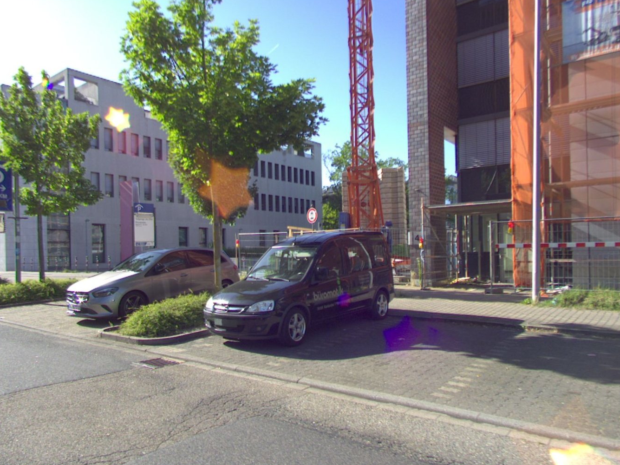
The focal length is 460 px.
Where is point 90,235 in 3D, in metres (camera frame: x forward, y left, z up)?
(43.39, 21.23, -0.27)

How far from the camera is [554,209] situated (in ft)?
55.6

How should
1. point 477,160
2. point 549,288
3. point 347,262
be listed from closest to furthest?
1. point 347,262
2. point 549,288
3. point 477,160

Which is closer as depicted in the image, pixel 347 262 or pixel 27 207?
pixel 347 262

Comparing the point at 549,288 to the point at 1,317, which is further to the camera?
the point at 549,288

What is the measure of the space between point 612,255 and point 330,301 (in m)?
9.40

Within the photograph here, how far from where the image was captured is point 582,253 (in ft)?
44.0

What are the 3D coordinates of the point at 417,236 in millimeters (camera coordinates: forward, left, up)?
(16214, -3644, -139)

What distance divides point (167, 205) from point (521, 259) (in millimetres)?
38107

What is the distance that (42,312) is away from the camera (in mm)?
11972

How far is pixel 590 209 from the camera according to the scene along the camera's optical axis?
43.9 feet

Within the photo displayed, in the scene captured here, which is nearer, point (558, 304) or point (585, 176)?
point (558, 304)

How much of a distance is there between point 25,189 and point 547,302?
49.7 ft

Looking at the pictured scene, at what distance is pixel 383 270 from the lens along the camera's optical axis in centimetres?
943

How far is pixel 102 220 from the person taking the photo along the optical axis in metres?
44.6

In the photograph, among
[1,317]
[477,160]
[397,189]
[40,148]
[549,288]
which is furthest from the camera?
[397,189]

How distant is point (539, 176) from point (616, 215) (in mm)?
4025

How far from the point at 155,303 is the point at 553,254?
1087 centimetres

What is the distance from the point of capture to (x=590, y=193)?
1337 cm

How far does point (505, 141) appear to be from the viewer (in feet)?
57.6

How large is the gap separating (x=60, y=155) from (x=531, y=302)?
1416cm

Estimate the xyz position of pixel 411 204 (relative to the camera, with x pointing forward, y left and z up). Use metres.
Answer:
(16.35, -3.47, 0.94)

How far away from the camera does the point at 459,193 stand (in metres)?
18.5
